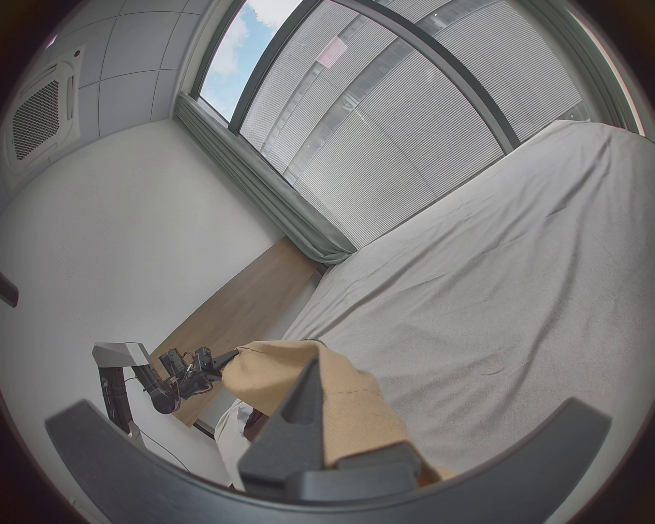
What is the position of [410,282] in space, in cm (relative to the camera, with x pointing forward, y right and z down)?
(54.1, 27.0, 6.7)

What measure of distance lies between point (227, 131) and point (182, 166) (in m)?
0.511

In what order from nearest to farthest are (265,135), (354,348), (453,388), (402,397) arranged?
(453,388), (402,397), (354,348), (265,135)

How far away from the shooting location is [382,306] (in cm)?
55.7

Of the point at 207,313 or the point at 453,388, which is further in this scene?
the point at 207,313

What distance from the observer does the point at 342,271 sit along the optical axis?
1.223 m

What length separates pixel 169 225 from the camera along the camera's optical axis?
953 mm

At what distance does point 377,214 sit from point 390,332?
1.011 m

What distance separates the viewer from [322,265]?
5.187 feet

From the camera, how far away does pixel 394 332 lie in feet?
1.401

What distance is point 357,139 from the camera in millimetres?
1037

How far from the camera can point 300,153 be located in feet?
4.118

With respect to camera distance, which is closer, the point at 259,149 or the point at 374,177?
the point at 374,177

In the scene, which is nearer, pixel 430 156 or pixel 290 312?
pixel 430 156

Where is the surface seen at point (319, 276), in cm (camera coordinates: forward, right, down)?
(157.3, -6.7, 12.5)

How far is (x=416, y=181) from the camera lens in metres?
1.023

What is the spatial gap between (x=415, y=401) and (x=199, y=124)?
227.9cm

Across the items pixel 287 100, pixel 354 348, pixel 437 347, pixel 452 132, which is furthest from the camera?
pixel 287 100

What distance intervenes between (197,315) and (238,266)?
17.36 inches

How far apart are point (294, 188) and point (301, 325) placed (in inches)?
43.77

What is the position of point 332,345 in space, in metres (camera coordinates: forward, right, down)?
(0.585, 0.018, 0.292)

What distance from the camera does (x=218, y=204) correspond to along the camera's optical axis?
127.4 centimetres

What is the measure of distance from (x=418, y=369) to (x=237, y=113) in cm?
204.8
